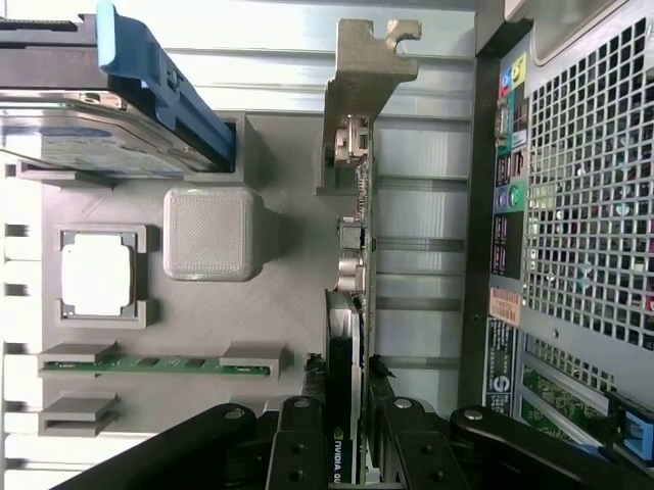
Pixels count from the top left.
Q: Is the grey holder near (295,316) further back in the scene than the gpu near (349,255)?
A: yes
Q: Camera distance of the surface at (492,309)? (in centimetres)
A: 24.4 cm
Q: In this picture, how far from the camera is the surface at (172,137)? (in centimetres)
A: 15.2 cm
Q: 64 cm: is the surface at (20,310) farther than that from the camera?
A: no
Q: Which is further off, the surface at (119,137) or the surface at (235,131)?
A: the surface at (235,131)
